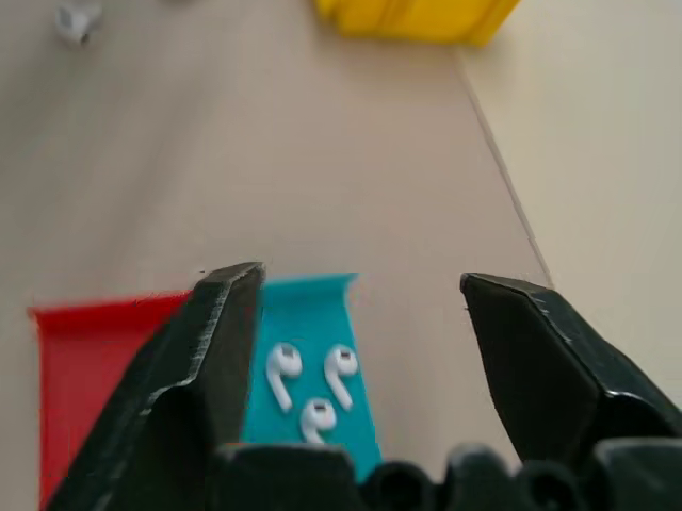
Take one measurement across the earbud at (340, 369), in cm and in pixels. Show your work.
Real size ≈ 2.5 cm
Endpoints: (336, 397), (344, 346)
Size in pixels = sqrt((344 - 336)^2 + (397 - 346)^2) = 52 px
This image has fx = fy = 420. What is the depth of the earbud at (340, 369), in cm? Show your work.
Distance = focal length * real size / size in pixels = 420 * 2.5 / 52 = 20.2 cm
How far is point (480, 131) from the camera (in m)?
0.32
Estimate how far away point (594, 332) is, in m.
0.07
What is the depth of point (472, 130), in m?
0.32
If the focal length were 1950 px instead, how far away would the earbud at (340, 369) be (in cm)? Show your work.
Distance = focal length * real size / size in pixels = 1950 * 2.5 / 52 = 93.8 cm
